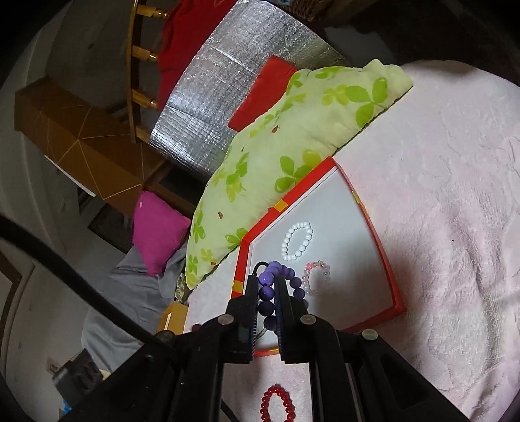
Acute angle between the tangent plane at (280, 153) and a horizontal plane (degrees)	56°
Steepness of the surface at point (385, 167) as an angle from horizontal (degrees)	0°
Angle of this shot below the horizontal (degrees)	20°
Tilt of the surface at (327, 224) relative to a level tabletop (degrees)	1°
